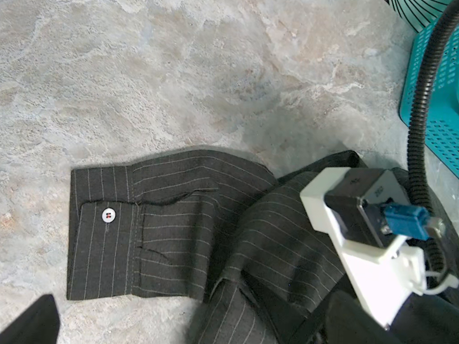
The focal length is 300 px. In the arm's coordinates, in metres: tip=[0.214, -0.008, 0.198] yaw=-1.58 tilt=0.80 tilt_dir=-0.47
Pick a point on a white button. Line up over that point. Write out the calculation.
White button: at (109, 214)
Going straight down, the gripper lands at: (97, 245)
Offset right in the image ≈ 0.009 m
Offset up in the image ≈ 0.024 m
Image right, in the arm's axes = (cos(yaw), sin(yaw)) = (cos(-1.58), sin(-1.58)) = (-0.009, -1.000)
Image up, in the arm's axes = (-sin(yaw), cos(yaw)) = (1.000, -0.009)
Move = offset right * image right + offset up * image up = 0.009 * (-0.009, -1.000) + 0.024 * (1.000, -0.009) = (0.024, -0.009) m
Target = tip + move = (0.214, -0.008) + (0.024, -0.009) = (0.238, -0.017) m
Length of the move = sqrt(0.024^2 + (-0.009)^2) = 0.026 m
Lined up before moving (within 0.02 m)? 0.026 >= 0.02, so no
